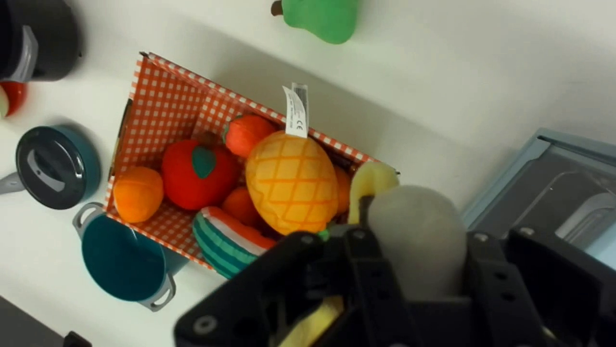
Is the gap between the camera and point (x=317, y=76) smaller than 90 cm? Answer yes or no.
yes

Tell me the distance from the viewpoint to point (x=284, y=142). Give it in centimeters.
30.5 cm

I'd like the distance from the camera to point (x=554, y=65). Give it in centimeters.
35.3 cm

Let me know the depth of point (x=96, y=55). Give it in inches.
17.9 in

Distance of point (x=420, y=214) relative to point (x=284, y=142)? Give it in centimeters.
18.8 cm

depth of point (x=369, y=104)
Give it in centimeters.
39.9 cm

